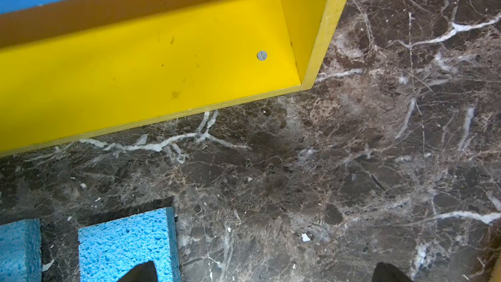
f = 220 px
> Swinging the camera to the left, is the blue sponge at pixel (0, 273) lost from view earlier or later than the middle of the current shot?
later
> Where would you grab the blue sponge, its left or right side, to pull it out toward the nearest side edge of the image?
left
